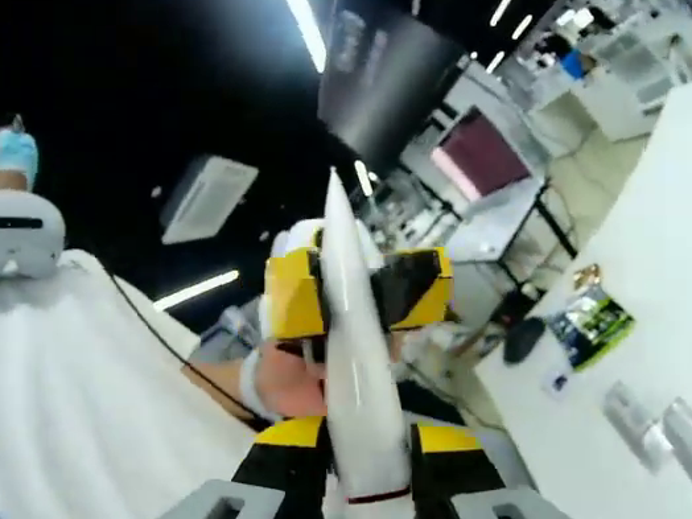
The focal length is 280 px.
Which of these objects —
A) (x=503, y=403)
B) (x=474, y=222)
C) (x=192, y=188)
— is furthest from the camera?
(x=192, y=188)

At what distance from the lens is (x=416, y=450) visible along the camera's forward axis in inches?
3.16

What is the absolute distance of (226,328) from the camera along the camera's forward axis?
4645mm

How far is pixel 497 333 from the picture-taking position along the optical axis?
4.901ft

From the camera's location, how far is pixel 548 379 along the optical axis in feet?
0.987

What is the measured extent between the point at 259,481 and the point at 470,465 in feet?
0.214

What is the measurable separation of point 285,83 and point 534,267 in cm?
277.8

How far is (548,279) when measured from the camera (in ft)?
4.986

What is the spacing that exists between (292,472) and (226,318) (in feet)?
16.899

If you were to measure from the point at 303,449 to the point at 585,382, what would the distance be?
37.3 centimetres

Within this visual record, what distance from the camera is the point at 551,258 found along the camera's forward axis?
1.656m

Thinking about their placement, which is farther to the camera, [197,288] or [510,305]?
[197,288]

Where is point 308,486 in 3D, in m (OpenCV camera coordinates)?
(-0.013, 0.066, 0.062)

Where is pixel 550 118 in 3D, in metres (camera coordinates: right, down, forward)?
(2.370, -1.811, 2.394)

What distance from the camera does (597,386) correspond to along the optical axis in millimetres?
215

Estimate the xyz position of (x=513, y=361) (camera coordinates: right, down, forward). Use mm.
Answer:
(285, 168, 394)

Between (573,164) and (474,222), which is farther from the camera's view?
(573,164)

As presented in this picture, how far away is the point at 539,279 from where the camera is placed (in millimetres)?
1621

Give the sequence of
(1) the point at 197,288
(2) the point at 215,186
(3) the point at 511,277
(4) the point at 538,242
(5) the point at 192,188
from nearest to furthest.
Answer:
(3) the point at 511,277, (4) the point at 538,242, (5) the point at 192,188, (2) the point at 215,186, (1) the point at 197,288

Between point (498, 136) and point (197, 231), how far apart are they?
9.915 feet

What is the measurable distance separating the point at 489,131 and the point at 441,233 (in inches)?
45.21

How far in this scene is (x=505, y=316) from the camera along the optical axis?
5.037ft

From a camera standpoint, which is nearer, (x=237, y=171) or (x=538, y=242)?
(x=538, y=242)
